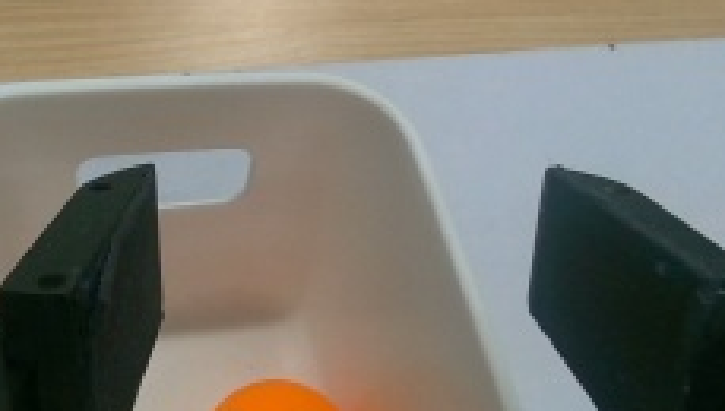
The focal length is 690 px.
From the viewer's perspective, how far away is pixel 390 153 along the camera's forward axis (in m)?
0.150

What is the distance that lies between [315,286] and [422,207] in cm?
6.9

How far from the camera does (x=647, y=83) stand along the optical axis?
13.14 inches

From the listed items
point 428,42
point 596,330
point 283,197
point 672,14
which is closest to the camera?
point 596,330

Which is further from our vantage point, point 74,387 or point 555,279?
point 555,279

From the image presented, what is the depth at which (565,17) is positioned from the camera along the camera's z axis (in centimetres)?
38.6

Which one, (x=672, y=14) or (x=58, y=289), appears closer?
(x=58, y=289)

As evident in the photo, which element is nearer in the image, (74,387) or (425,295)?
(74,387)

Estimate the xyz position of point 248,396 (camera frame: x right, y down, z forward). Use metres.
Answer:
(-0.029, 0.048, 0.171)

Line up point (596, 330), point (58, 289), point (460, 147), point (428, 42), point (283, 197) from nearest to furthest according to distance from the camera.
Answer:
1. point (58, 289)
2. point (596, 330)
3. point (283, 197)
4. point (460, 147)
5. point (428, 42)

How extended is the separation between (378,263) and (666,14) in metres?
0.321

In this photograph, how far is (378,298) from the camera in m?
0.164

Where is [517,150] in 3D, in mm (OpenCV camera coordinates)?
(62, -23, 292)

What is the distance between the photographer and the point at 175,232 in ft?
0.577

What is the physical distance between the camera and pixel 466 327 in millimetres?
127

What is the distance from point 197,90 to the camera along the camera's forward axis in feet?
0.461

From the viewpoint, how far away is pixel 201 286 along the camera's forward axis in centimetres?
19.5

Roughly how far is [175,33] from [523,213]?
0.570 ft

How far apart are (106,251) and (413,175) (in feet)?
0.258

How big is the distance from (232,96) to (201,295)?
76 mm

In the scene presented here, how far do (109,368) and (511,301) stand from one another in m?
0.193

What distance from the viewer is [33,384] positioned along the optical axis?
6.8cm

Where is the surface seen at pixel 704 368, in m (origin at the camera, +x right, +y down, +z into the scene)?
(0.035, 0.017, 0.076)
